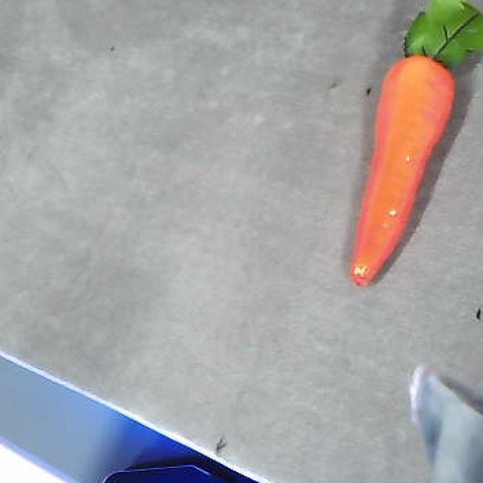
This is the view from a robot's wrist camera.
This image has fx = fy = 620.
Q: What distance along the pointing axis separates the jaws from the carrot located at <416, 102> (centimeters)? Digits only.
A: 25.2
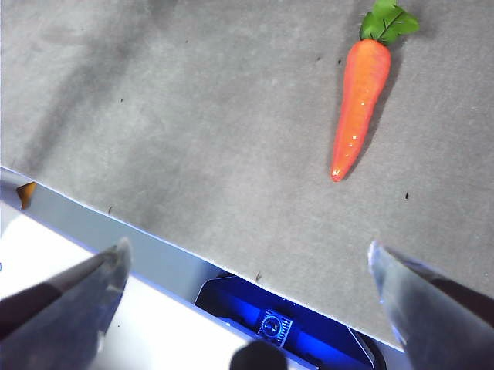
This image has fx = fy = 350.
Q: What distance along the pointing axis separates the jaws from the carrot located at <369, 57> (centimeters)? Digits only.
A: 23.7
